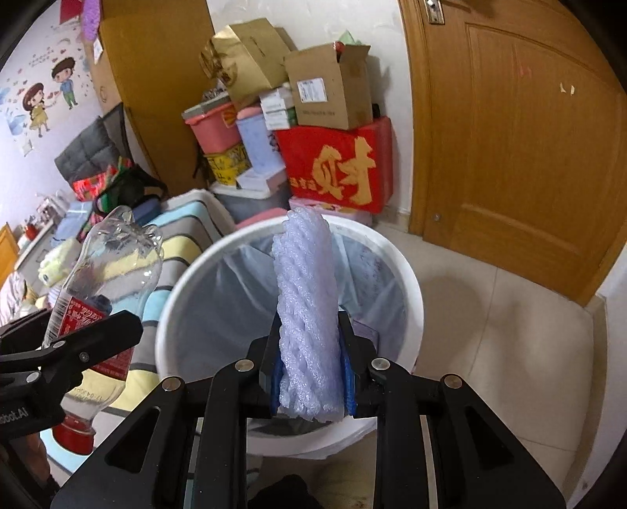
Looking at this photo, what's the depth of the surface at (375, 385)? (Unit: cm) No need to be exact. In this image, the depth of the surface at (375, 385) is roughly 7 cm.
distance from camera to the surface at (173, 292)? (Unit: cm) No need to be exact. In camera coordinates, the surface at (173, 292) has a depth of 23 cm.
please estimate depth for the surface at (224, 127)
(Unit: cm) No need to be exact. The surface at (224, 127) appears at a camera distance of 87 cm.
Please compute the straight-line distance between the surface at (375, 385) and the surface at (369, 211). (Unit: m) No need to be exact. Going straight from the surface at (375, 385) to the surface at (369, 211) covers 0.81 m.
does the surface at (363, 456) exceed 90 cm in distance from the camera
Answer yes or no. No
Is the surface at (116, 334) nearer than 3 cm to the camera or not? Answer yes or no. No
